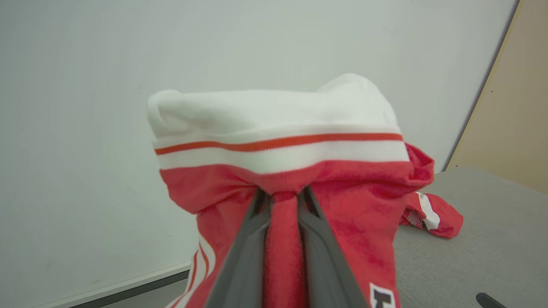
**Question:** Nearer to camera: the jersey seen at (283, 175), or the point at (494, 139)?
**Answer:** the jersey seen at (283, 175)

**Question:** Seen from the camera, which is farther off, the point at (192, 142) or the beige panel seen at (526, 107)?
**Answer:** the beige panel seen at (526, 107)

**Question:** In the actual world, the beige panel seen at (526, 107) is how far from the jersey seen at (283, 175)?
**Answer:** 157.0 centimetres

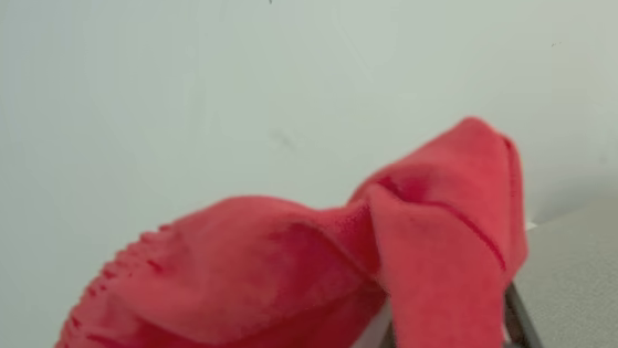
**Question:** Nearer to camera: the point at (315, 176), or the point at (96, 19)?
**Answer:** the point at (96, 19)

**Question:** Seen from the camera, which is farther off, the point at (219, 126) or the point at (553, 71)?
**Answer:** the point at (553, 71)

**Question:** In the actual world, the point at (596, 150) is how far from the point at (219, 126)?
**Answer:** 90.9 centimetres

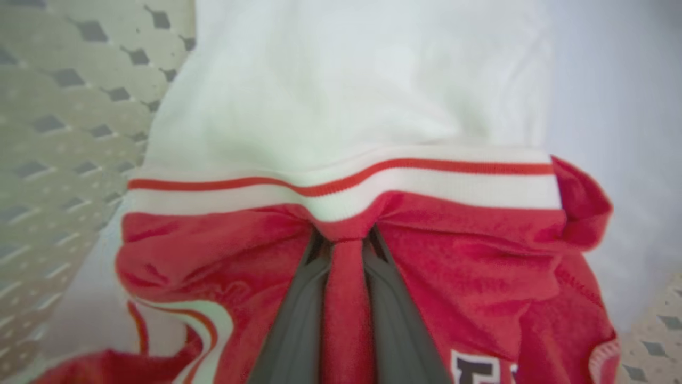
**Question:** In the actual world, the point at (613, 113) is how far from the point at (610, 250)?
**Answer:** 11.4 centimetres

